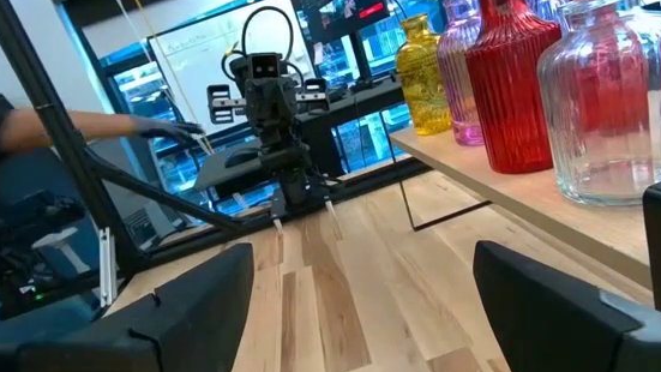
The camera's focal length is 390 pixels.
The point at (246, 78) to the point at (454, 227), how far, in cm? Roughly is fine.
around 40 cm
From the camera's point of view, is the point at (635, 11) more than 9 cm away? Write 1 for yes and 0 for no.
1
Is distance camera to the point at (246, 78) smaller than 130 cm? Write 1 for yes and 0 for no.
1
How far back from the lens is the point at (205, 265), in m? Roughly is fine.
around 0.09 m
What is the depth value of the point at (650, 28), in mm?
around 164 mm
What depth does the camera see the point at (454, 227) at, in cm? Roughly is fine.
around 54 cm
